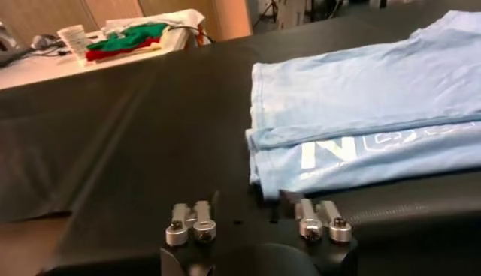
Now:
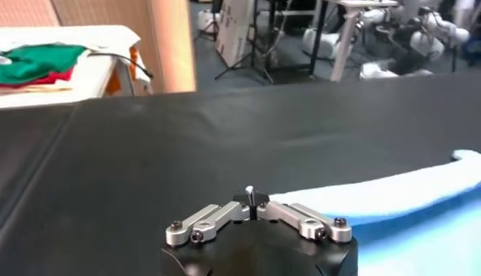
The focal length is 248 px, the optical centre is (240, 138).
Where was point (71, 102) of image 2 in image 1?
[160, 55]
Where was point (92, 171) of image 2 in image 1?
[179, 83]
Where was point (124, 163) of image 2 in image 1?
[197, 78]
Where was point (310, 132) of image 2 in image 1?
[336, 47]
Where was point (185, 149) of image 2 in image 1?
[237, 67]
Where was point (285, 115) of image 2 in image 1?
[317, 39]
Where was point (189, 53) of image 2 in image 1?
[247, 28]
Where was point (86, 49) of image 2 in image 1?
[167, 25]
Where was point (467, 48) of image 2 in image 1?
out of view
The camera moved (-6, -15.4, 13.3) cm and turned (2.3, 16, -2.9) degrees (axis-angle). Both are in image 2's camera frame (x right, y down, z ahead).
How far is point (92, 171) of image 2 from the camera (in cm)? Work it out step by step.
In image 1: (179, 83)
Lens distortion: small
Corrected for the turn = (179, 83) rotated by (-2.3, -16, 2.9) degrees = (102, 82)
Disparity in y = 82 - 171 = -89 px
Pixels from centre = 82 - 138 = -56 px
Depth = (focal length * move down - pixels from centre * move ahead) / disparity = (248 * (-15.4) - (-56) * 13.3) / (-89) = (-3819.2 - (-744.8)) / (-89) = -3074.4 / (-89) = 34.5 cm
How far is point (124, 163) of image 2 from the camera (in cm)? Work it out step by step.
In image 1: (197, 78)
Lens distortion: small
Corrected for the turn = (197, 78) rotated by (-2.3, -16, 2.9) degrees = (124, 79)
Disparity in y = 79 - 163 = -84 px
Pixels from centre = 79 - 138 = -59 px
Depth = (focal length * move down - pixels from centre * move ahead) / disparity = (248 * (-15.4) - (-59) * 13.3) / (-84) = (-3819.2 - (-784.7)) / (-84) = -3034.5 / (-84) = 36.1 cm
